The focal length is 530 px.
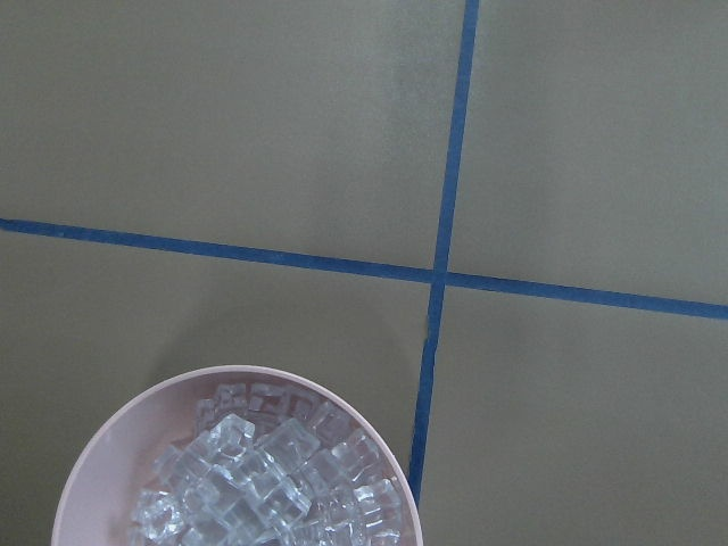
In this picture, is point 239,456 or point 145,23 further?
point 145,23

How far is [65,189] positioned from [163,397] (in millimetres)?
209

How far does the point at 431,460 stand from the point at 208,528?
0.502 ft

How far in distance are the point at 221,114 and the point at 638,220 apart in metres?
0.322

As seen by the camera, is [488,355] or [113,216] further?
[113,216]

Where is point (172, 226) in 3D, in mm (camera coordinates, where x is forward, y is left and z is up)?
(400, 147, 34)

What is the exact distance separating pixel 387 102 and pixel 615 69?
172mm

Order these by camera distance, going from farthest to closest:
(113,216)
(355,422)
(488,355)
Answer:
1. (113,216)
2. (488,355)
3. (355,422)

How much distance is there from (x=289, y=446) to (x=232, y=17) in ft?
1.073

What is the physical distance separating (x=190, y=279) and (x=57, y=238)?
111mm

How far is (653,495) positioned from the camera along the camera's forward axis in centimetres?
36.1

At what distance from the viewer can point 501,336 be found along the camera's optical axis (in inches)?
14.88

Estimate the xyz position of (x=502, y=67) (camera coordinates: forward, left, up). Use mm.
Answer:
(398, -104, 154)

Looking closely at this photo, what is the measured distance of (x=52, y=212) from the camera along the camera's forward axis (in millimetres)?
407

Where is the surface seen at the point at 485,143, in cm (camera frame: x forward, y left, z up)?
(39.3, -8.9, 9.5)

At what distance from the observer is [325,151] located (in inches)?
15.73

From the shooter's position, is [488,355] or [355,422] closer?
[355,422]

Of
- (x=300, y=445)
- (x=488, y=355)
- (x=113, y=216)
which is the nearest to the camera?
(x=300, y=445)

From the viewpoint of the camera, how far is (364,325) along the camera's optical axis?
1.259 feet

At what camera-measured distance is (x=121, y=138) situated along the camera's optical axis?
410 millimetres

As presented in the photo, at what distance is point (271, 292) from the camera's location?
39.0 centimetres

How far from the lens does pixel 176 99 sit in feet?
1.348

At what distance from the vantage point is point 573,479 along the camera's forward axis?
36.5 cm
